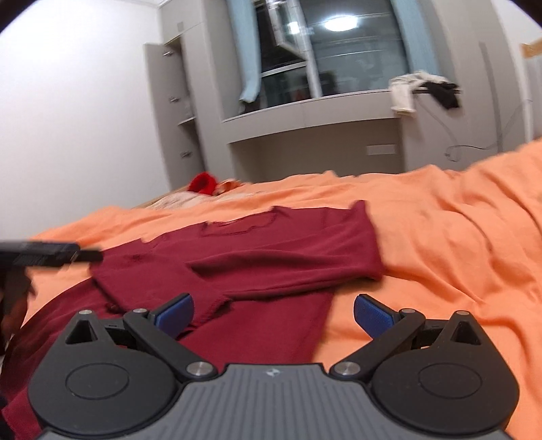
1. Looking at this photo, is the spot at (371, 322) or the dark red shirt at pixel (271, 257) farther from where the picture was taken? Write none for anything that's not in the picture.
dark red shirt at pixel (271, 257)
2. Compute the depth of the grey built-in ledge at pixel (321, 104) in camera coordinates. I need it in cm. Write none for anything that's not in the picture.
158
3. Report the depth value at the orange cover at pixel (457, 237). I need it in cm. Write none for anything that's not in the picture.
25
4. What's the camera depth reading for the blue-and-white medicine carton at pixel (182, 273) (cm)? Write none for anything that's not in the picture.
none
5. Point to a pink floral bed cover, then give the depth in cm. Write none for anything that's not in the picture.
none
